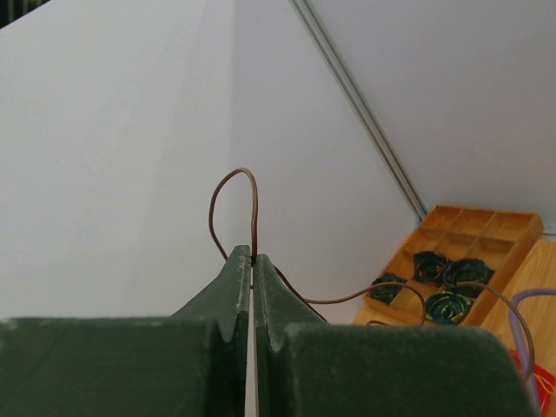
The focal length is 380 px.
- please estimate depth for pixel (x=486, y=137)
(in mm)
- 858 mm or so.
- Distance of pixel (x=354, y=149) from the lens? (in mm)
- It's 993 mm away.
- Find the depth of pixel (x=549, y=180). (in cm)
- Depth: 84 cm.
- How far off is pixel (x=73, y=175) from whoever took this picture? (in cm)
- It's 60 cm away.
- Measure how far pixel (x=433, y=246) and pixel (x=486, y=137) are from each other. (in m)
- I get 0.30 m.
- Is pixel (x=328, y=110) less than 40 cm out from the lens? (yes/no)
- No.
